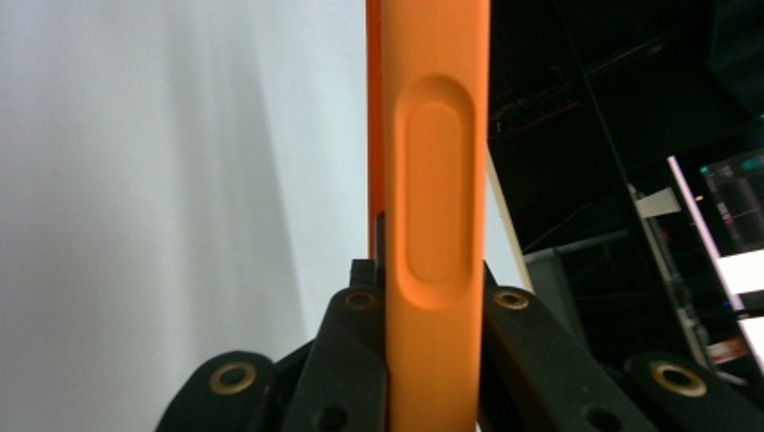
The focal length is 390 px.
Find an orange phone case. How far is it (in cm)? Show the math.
Position in the image: (433, 31)
Endpoints: (388, 215), (482, 215)
Span in pixels = 482 − 388 = 94 px
True span ≈ 1.2 cm
Distance from the camera = focal length × true span ÷ span in pixels = 390 × 1.2 ÷ 94 = 5.0 cm
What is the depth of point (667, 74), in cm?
163.7
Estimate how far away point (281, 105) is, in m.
0.228
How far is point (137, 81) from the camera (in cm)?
16.3
